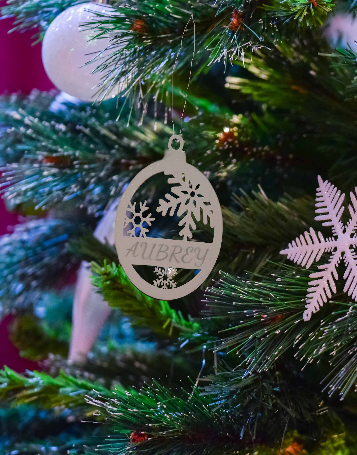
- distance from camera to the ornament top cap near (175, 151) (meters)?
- ~0.367 m.
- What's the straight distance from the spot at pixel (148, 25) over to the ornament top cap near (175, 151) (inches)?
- ~3.0 in.
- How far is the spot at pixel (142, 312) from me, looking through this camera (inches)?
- ~15.5 in.
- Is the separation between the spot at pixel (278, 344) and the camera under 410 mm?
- Yes.
